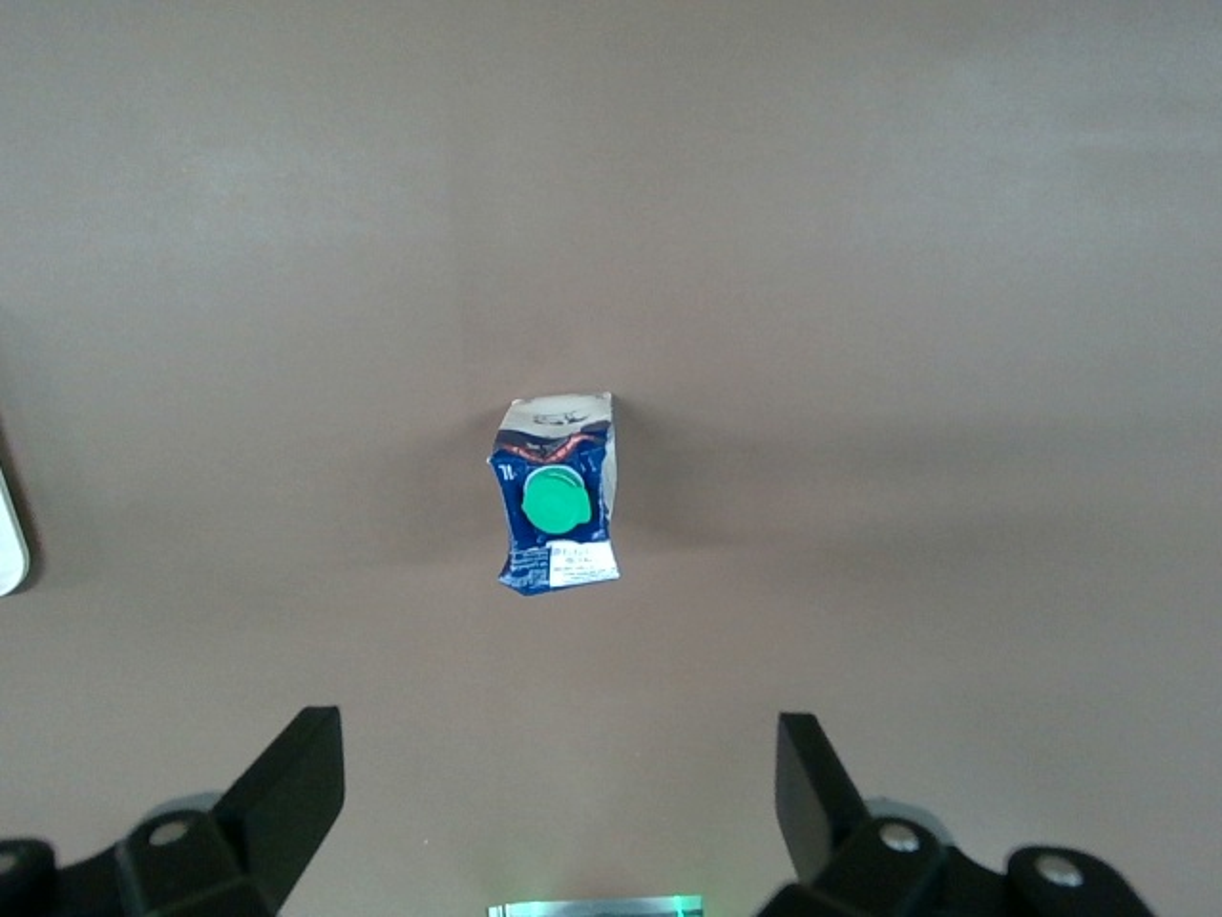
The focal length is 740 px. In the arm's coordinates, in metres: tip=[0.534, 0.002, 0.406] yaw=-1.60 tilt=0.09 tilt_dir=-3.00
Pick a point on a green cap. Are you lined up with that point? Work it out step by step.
Green cap: at (554, 501)
Where the gripper would land: (582, 495)
Gap right in the image ≈ -0.014 m
Gap up in the image ≈ -0.003 m
Image right, in the arm's axes = (cos(yaw), sin(yaw)) = (cos(-1.60), sin(-1.60)) = (-0.029, -1.000)
Image up, in the arm's axes = (-sin(yaw), cos(yaw)) = (1.000, -0.029)
Move = gap right × image right + gap up × image up = -0.014 × (-0.029, -1.000) + (-0.003) × (1.000, -0.029) = (-0.003, 0.014) m
New position = tip + move = (0.534, 0.002) + (-0.003, 0.014) = (0.531, 0.016) m
Length of the move = √((-0.003)² + 0.014²) = 0.014 m
Lined up (within 0.02 m)? 0.014 < 0.02, so yes
